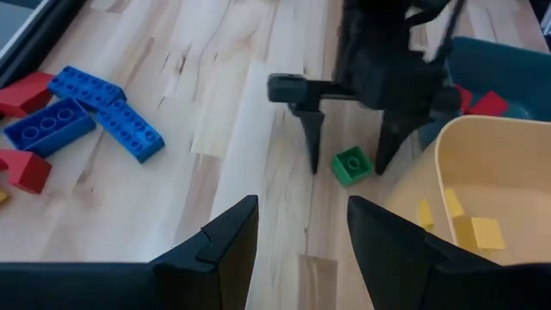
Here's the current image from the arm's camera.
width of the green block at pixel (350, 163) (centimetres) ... 4
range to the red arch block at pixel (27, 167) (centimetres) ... 24
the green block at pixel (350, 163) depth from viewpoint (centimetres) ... 30
